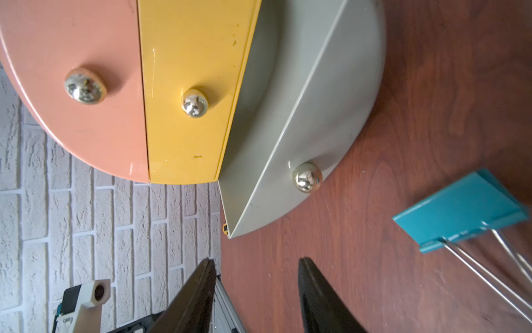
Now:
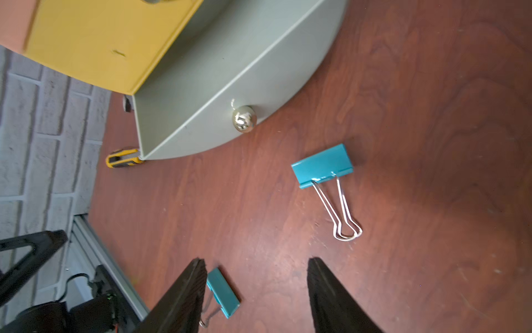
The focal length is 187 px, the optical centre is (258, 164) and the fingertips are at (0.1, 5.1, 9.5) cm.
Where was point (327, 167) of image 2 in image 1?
[465, 215]
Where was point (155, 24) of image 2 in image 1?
[208, 127]
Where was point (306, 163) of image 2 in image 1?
[420, 211]
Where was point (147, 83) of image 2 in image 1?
[225, 165]
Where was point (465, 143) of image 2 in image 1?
out of view
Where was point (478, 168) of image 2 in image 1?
out of view
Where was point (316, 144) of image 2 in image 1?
[429, 178]
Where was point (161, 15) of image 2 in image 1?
[210, 119]
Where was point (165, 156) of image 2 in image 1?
[246, 231]
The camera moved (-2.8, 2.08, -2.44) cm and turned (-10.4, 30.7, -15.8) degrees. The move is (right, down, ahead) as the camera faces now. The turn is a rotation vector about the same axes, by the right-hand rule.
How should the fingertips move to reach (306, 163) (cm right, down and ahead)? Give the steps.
Match in image 1: (420, 211)
Lens distortion: small
With the camera's turn undone = (420, 211) rotated by (10.4, -30.7, 15.8) degrees = (281, 189)
Shift in y = 189 - 163 = 26 px
Pixels from centre = 189 - 164 = 25 px
Depth = (focal length * move down - pixels from centre * move ahead) / shift = (187 * 2.08 - 25 * (-2.44)) / 26 = (388.96 - (-61)) / 26 = 449.96 / 26 = 17.3 cm
Right of the camera = (x - centre x) * depth / focal length = (306 - 258) * 17.3 / 187 = 4.4 cm
Down from the camera = (y - centre y) * depth / focal length = (163 - 164) * 17.3 / 187 = -0.1 cm
From the fingertips = (right, down, depth) - fingertips = (4.4, -0.1, 17.3) - (0.1, 5.1, 9.5) = (4.3, -5.2, 7.8) cm
Between the fingers? no
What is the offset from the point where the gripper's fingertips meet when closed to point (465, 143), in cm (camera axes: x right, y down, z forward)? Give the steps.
Match in image 1: out of view, so can't triangulate
Depth ~ 13.8 cm
Right of the camera ~ 15.4 cm
Down from the camera ~ -1.4 cm
From the fingertips = (right, down, depth) - fingertips = (15.4, -1.4, 13.8) - (0.1, 5.1, 9.5) = (15.3, -6.5, 4.3) cm
Between the fingers? no
